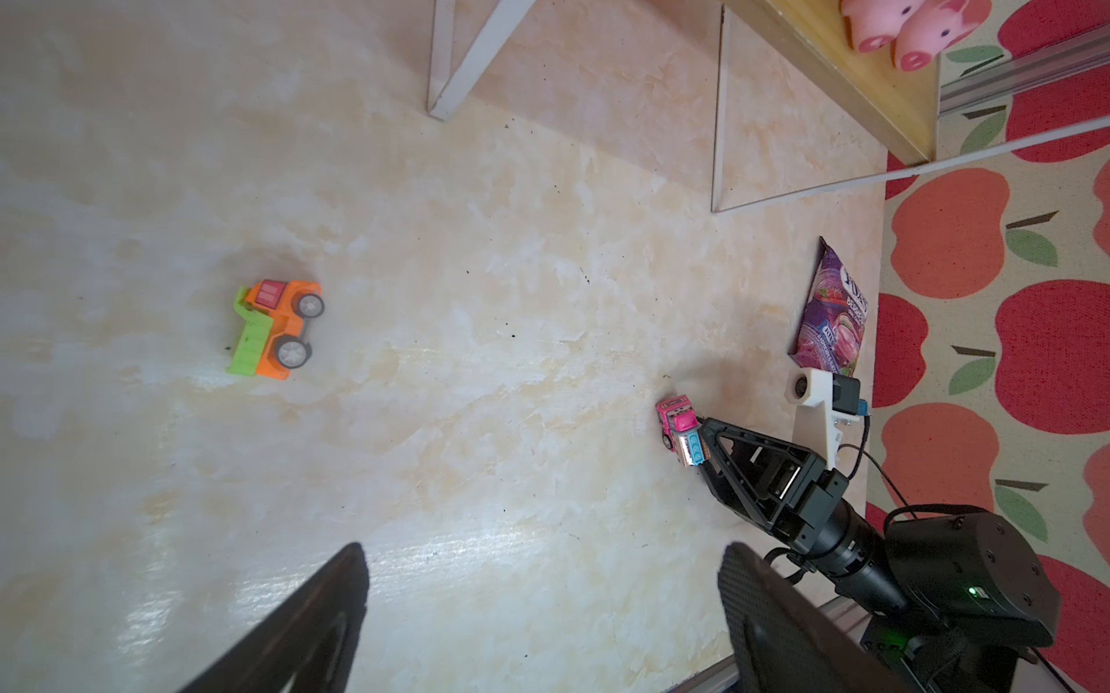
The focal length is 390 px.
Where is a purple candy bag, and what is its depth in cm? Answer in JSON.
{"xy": [830, 333], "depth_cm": 47.7}
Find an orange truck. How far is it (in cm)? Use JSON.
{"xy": [275, 306], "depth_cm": 18.0}
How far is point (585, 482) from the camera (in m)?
0.313
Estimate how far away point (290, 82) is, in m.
0.203
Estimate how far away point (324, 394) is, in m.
0.214
